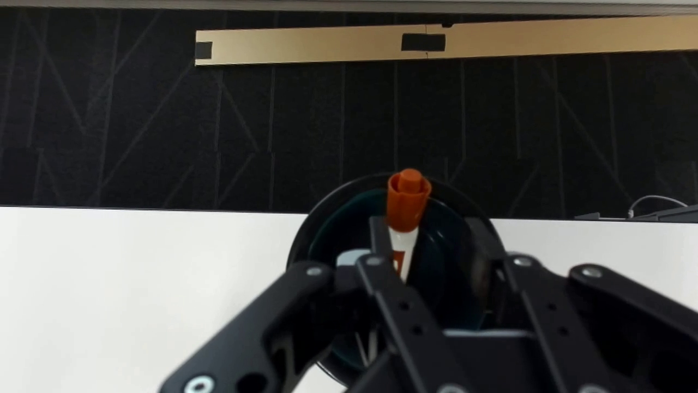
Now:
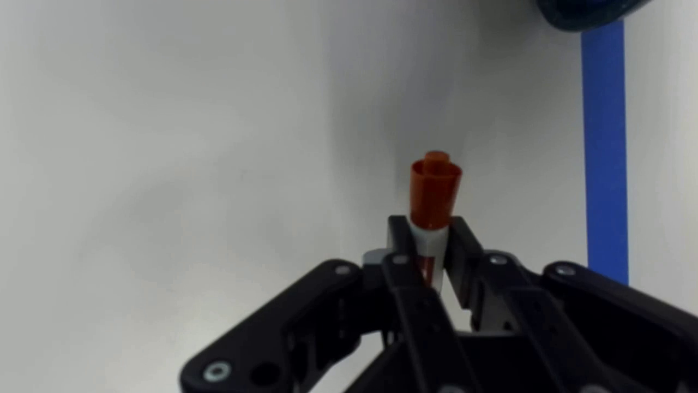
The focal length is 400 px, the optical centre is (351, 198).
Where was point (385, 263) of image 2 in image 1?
on the gripper
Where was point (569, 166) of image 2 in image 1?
out of view
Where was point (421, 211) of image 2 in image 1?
moved
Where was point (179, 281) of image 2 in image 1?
out of view
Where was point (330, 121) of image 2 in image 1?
out of view
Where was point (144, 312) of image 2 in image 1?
out of view
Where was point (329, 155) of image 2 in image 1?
out of view
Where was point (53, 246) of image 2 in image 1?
out of view
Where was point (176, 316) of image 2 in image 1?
out of view
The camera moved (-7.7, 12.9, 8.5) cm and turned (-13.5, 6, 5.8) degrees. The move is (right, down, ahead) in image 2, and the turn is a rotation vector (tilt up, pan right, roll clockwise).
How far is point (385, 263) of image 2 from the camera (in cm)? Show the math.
Match in image 1: it moves with the camera, so can't triangulate
Depth by eye ≈ 12.6 cm
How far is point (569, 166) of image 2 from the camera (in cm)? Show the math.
Match in image 1: out of view, so can't triangulate
Depth by eye ≈ 21.2 cm
